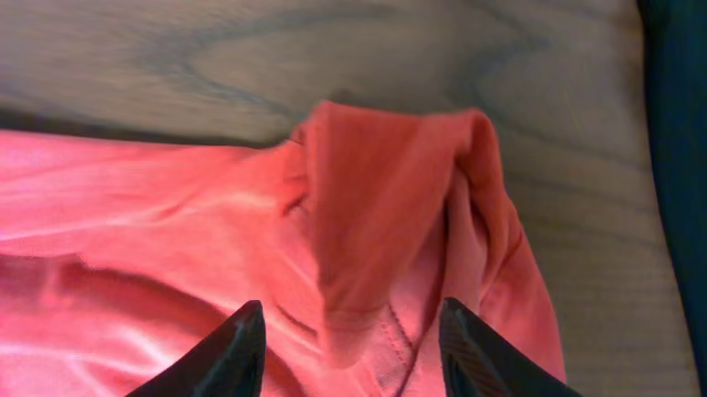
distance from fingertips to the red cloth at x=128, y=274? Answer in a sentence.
Measured at the fingertips, my distance to the red cloth is 11.3 centimetres.
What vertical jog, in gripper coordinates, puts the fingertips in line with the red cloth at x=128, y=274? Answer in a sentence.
The up/down offset of the red cloth at x=128, y=274 from the tool axis, in gripper coordinates, is 2.4 centimetres down.
